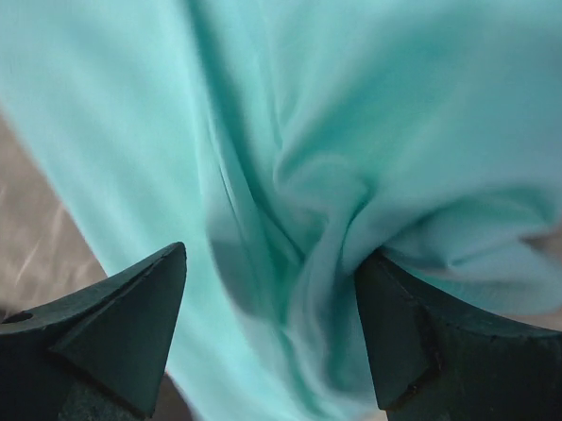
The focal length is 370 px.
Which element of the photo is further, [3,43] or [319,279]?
[3,43]

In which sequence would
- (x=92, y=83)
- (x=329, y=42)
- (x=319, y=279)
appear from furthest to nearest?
(x=92, y=83) → (x=319, y=279) → (x=329, y=42)

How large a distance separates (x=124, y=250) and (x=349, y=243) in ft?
0.400

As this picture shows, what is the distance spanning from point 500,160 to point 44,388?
0.121 metres

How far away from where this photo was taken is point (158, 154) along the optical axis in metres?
0.159

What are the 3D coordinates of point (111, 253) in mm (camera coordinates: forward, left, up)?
(195, 89, -23)

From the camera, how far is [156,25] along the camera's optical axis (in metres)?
0.133

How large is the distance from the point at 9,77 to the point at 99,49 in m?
0.053

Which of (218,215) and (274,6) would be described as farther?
(218,215)

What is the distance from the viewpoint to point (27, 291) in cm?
24.5

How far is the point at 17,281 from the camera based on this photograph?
0.801 ft

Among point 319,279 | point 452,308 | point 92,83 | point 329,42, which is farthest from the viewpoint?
point 92,83

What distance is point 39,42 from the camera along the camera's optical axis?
0.153 meters

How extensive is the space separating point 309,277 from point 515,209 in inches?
2.78

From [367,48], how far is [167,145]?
8.9 cm

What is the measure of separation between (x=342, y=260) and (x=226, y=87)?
2.93 inches

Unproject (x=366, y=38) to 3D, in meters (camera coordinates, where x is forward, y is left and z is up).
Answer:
(0.108, -0.025, 0.051)

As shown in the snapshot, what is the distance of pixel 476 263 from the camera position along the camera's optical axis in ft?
0.388

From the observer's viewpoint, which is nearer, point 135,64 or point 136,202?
point 135,64

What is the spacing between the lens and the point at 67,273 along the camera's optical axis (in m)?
0.222

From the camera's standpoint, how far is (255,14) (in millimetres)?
118

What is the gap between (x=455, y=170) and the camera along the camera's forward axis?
4.29 inches

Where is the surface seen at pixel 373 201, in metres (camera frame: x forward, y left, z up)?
(0.121, -0.030, 0.003)
